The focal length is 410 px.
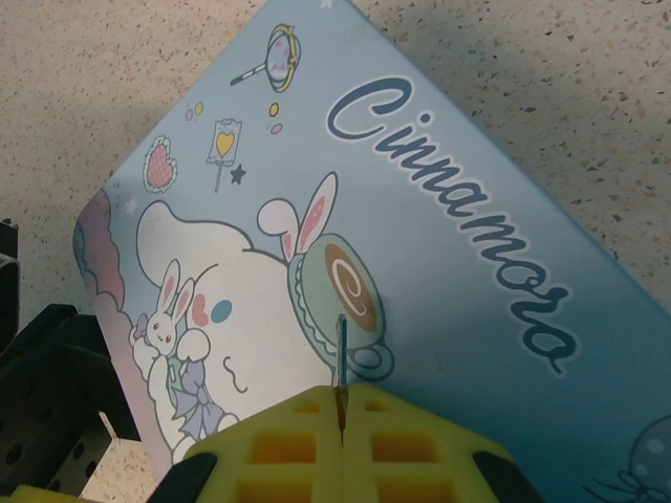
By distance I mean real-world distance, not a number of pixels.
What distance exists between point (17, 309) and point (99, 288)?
0.03 metres

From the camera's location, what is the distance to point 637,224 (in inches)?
5.50

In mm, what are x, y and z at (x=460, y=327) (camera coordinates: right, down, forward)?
(26, 15, 87)

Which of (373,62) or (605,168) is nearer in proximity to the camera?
(373,62)

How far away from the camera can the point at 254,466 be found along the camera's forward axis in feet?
0.20

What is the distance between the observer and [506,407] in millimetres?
80

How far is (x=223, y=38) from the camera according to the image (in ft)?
0.80

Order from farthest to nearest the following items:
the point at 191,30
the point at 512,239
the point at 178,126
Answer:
the point at 191,30, the point at 178,126, the point at 512,239

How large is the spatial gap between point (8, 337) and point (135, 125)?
17.0cm

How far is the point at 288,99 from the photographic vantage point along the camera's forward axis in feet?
0.39

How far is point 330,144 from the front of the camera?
11.0 cm

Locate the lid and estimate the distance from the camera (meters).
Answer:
(472, 262), 0.088 meters

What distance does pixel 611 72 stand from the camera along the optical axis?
0.494 feet

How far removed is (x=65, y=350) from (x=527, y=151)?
0.20 metres

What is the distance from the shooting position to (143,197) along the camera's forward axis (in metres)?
0.14

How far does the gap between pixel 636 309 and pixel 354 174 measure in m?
0.07

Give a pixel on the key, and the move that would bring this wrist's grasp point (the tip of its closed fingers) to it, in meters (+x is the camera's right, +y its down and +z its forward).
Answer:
[342,341], offset (0.000, -0.014, 0.005)

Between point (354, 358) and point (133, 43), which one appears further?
point (133, 43)

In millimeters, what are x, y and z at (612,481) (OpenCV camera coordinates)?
(49, 40, 72)
